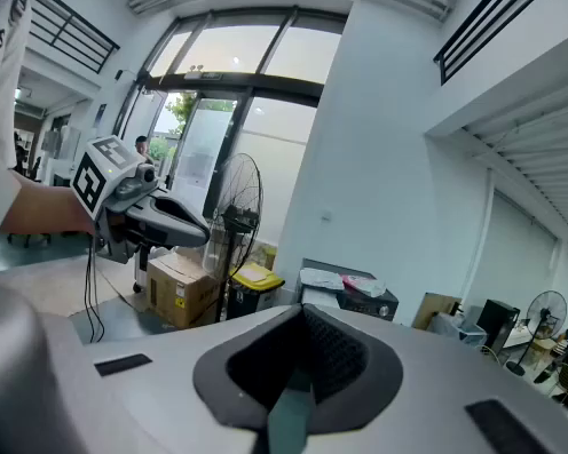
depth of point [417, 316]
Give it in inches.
approximately 61.8 inches
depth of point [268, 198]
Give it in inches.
approximately 79.5 inches
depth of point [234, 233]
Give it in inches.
approximately 44.6 inches
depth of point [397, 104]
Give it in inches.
approximately 54.4 inches
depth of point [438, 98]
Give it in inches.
approximately 43.9 inches
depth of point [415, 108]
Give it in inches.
approximately 53.2 inches
